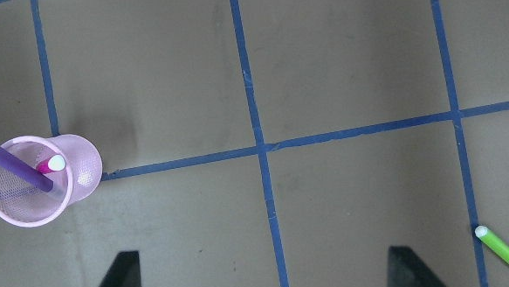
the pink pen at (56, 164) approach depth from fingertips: 0.227 meters
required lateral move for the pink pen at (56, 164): left
